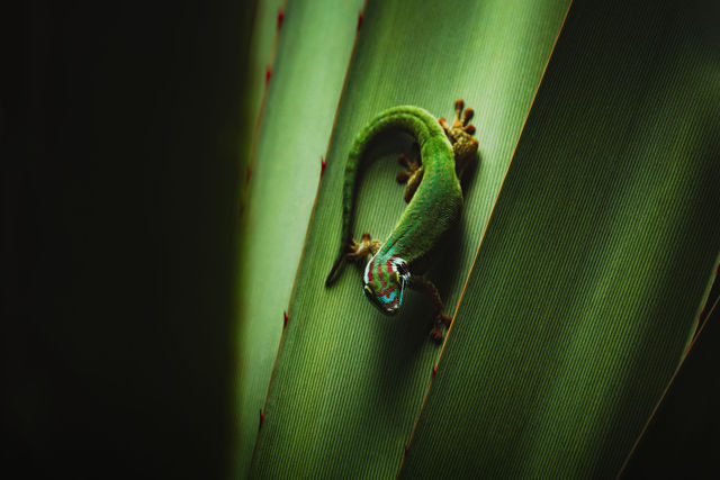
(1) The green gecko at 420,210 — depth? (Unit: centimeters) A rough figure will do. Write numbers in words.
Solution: Eleven centimetres
